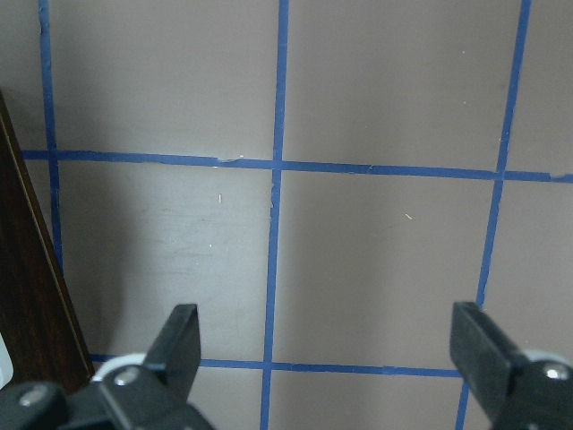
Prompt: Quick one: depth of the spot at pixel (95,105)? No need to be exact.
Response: 17 in

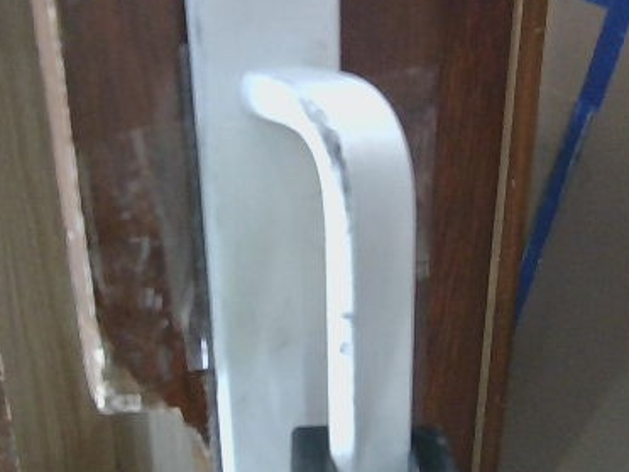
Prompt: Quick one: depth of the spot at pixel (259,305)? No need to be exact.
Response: 6 in

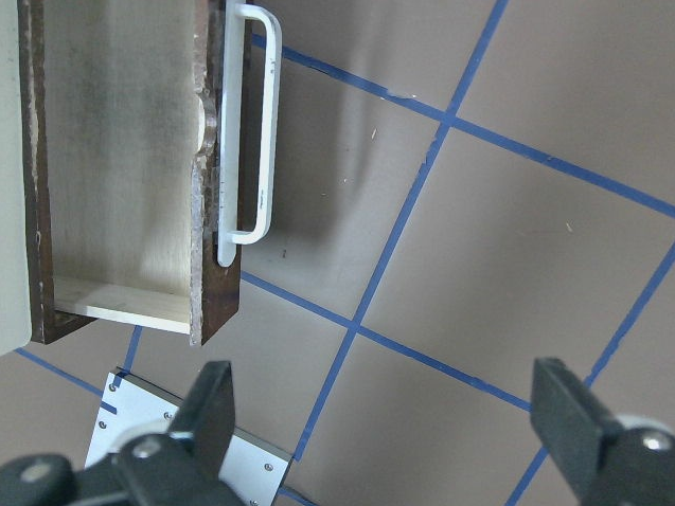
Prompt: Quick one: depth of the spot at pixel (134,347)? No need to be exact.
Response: 24 in

